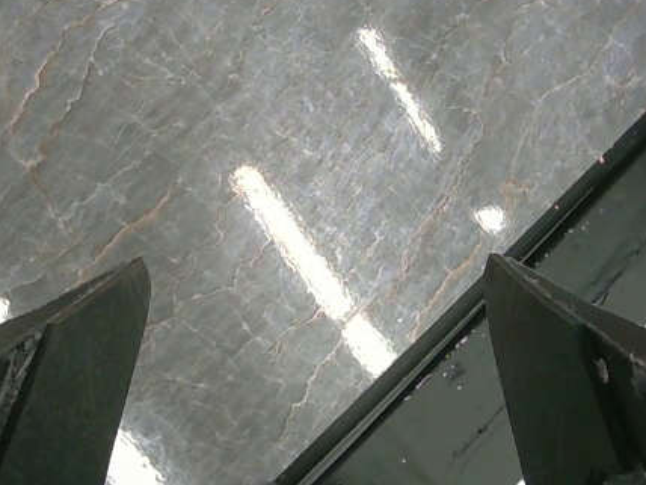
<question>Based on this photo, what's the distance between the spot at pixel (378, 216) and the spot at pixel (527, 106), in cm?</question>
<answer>16.4cm</answer>
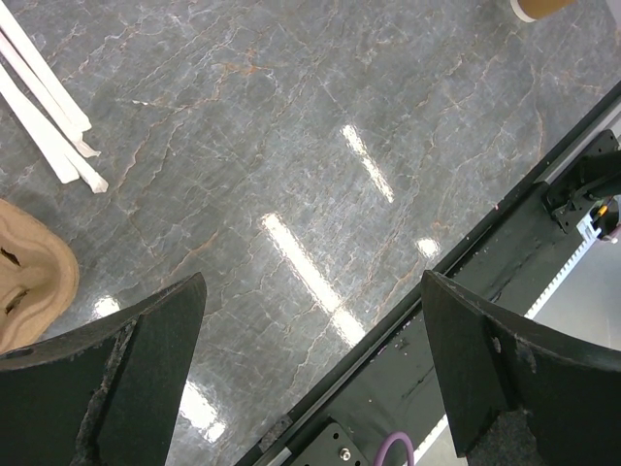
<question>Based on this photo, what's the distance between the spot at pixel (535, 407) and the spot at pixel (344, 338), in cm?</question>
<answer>34.1cm</answer>
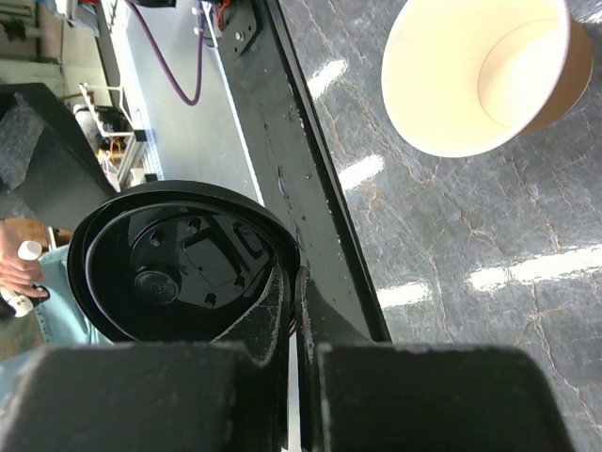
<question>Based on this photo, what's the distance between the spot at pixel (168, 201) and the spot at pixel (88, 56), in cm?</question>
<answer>473.4cm</answer>
